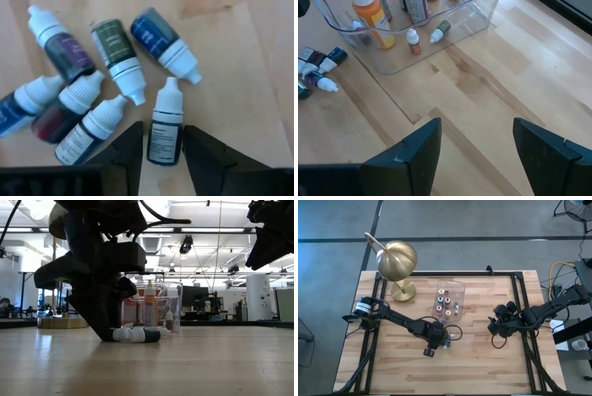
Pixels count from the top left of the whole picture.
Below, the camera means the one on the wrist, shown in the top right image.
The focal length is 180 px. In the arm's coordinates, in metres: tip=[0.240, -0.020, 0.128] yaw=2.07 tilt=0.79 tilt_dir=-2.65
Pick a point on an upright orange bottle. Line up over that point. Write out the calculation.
Upright orange bottle: pixel (373, 19)
Where the gripper would land: (471, 155)
Error right in the image ≈ -0.138 m
Error up in the image ≈ 0.172 m
Image right, in the arm's axes = (cos(yaw), sin(yaw)) = (cos(2.07), sin(2.07)) = (-0.479, 0.878)
Image up, in the arm's axes = (-sin(yaw), cos(yaw)) = (-0.878, -0.479)
Move = error right · image right + error up · image up = -0.138 · (-0.479, 0.878) + 0.172 · (-0.878, -0.479) = (-0.085, -0.204) m
New position = tip + move = (0.240, -0.020) + (-0.085, -0.204) = (0.155, -0.224) m
Length of the move = √((-0.085)² + (-0.204)²) = 0.221 m
Already lined up (within 0.02 m)? 0.221 ≥ 0.02, so no
